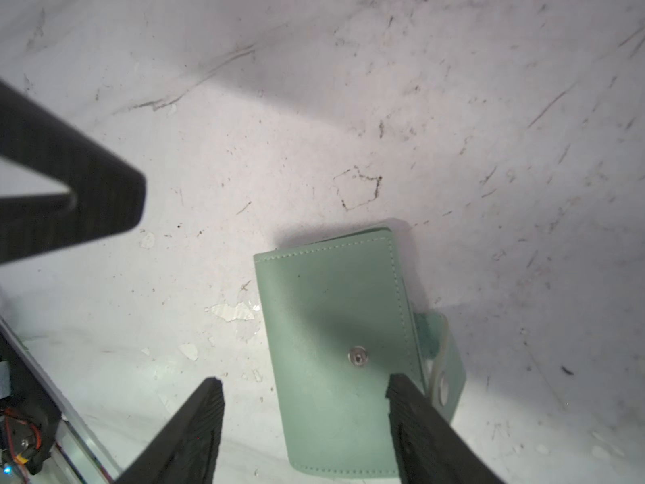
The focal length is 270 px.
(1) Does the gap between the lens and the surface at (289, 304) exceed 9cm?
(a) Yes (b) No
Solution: a
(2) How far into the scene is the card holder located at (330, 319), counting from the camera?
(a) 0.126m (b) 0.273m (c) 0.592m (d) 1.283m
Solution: a
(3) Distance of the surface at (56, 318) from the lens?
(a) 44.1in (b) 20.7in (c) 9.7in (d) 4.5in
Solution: c
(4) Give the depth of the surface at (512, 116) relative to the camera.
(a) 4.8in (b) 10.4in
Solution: a
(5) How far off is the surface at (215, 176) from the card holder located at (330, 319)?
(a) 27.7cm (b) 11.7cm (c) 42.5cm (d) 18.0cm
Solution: b
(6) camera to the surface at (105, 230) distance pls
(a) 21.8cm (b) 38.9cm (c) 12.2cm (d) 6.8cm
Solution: d
